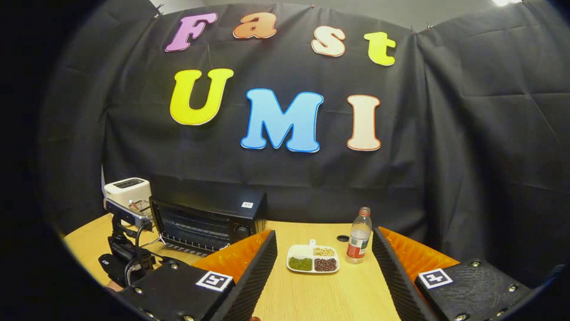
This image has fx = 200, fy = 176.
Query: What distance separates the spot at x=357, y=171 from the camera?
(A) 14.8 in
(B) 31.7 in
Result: B
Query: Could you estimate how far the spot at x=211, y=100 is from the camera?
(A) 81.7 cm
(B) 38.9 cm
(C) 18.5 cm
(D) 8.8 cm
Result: A
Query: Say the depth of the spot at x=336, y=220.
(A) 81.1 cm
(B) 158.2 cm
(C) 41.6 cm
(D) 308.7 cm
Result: A
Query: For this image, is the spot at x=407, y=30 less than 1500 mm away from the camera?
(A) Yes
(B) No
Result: A
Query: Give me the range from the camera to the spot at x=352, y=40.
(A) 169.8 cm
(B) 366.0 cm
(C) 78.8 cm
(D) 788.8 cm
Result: C
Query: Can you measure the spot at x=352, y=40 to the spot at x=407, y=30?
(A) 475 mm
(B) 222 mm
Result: A
